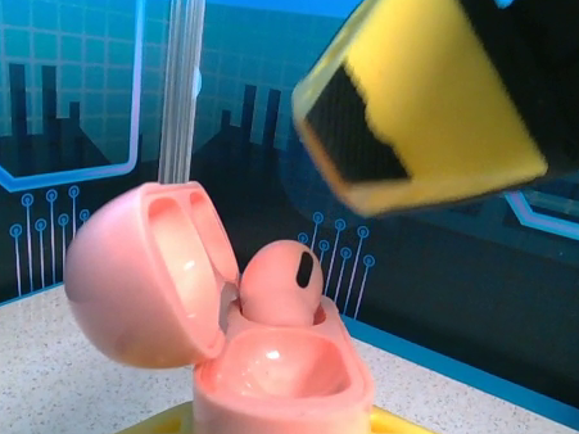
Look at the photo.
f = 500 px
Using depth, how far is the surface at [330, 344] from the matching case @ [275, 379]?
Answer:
0.9 centimetres.
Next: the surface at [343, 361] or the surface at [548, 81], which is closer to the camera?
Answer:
The surface at [343, 361].
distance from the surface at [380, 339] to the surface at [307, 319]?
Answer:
66.0 centimetres.
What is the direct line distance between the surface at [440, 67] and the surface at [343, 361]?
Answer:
6.4 centimetres.
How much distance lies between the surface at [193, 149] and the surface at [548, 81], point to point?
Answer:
76.4 centimetres.
